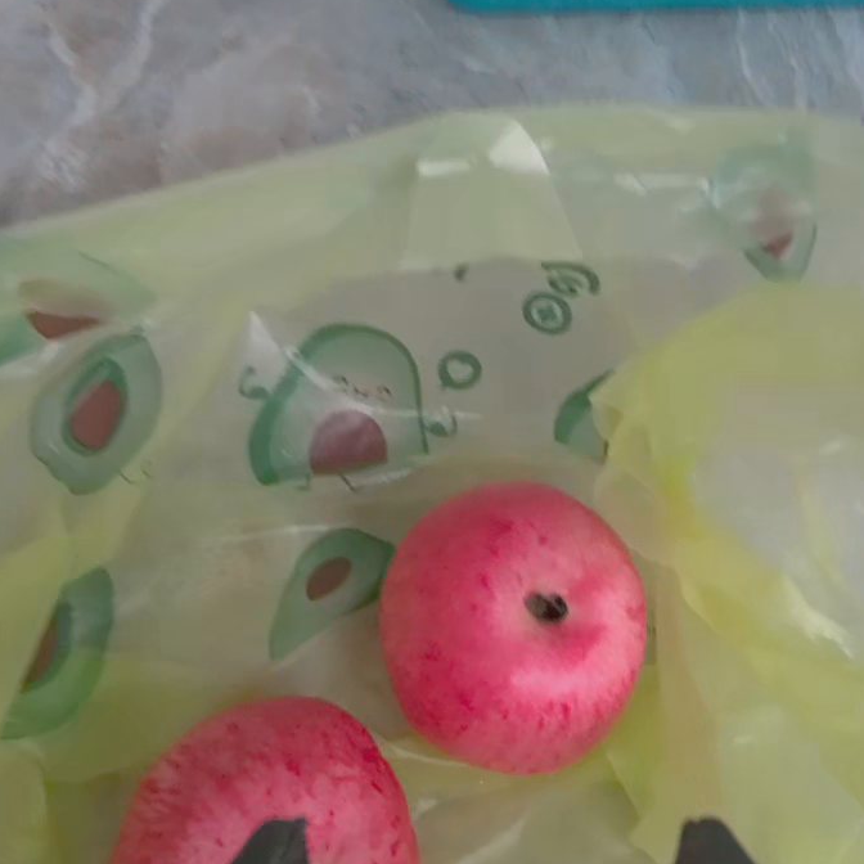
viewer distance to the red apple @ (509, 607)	22 centimeters
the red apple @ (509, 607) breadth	7 centimeters
